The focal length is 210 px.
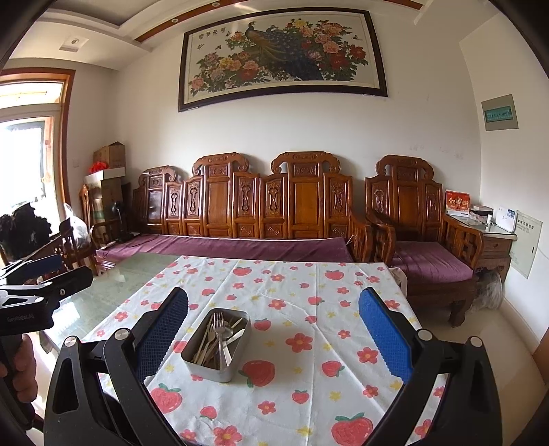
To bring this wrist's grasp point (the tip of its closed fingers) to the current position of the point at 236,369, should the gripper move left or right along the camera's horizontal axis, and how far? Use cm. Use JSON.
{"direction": "left", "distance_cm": 8.6}

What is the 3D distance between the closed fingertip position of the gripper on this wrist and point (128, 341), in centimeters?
9.0

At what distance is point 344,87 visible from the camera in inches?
50.99

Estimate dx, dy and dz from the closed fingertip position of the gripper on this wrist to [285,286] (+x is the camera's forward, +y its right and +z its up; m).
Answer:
(0.632, 0.043, -0.165)

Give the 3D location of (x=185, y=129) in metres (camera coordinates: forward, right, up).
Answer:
(1.649, -0.801, 0.934)

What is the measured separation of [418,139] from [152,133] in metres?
2.444

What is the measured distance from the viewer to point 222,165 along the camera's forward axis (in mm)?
1640

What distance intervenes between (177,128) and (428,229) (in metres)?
2.338

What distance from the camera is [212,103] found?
1528 millimetres

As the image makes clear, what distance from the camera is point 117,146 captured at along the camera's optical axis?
1705 mm

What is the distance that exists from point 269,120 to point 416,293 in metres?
1.563

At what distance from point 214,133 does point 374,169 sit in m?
1.337

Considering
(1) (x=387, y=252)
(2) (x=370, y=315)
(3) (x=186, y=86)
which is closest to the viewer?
(2) (x=370, y=315)

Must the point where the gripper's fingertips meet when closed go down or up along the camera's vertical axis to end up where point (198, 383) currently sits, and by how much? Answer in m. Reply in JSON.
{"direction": "down", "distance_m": 0.302}

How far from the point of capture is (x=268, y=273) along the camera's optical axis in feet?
2.818

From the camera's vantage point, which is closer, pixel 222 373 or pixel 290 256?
pixel 222 373

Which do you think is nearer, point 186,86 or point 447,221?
point 447,221

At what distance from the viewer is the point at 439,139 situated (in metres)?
1.235

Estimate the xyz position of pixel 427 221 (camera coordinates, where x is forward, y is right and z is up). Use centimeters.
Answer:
(133.4, 120.0, 7.9)

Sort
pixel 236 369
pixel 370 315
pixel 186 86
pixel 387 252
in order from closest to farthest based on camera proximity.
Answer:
1. pixel 370 315
2. pixel 236 369
3. pixel 387 252
4. pixel 186 86

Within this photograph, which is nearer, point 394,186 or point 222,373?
point 222,373

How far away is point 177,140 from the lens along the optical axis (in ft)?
5.559

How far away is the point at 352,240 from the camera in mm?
1342

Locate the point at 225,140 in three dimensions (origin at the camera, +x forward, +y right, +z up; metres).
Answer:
(1.619, -0.395, 0.759)

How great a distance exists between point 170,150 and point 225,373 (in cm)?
194.7

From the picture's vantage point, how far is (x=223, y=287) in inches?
29.95

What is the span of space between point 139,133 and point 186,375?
7.521 feet
